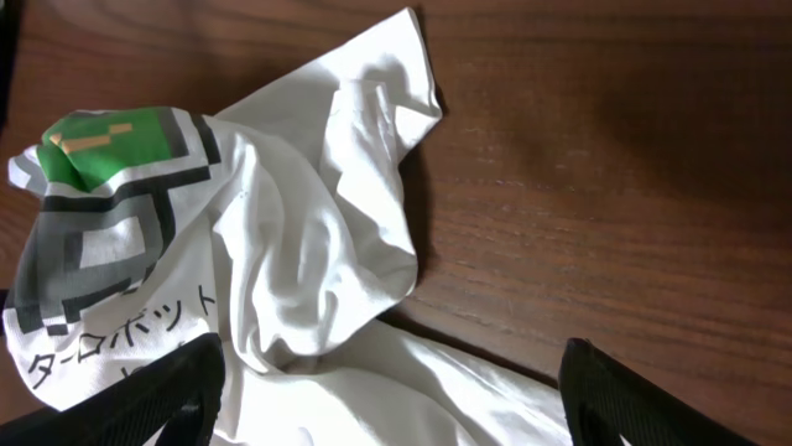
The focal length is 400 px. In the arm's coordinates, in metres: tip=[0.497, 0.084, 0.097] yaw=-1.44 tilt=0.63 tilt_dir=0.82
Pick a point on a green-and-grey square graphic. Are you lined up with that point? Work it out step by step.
Green-and-grey square graphic: pixel (107, 186)
Where the gripper would land if it went straight down: (486, 305)
Error right in the picture ≈ -0.142 m
Error up in the picture ≈ 0.053 m
Picture right, in the arm's axes = (cos(yaw), sin(yaw)) = (cos(-1.44), sin(-1.44)) = (0.130, -0.991)
Picture up, in the arm's axes = (-sin(yaw), cos(yaw)) = (0.991, 0.130)
Move = error right · picture right + error up · picture up = -0.142 · (0.130, -0.991) + 0.053 · (0.991, 0.130) = (0.034, 0.148) m
New position = tip + move = (0.497, 0.084) + (0.034, 0.148) = (0.531, 0.232) m
Length of the move = √(0.034² + 0.148²) = 0.152 m
Lined up (within 0.02 m)? 0.152 ≥ 0.02, so no
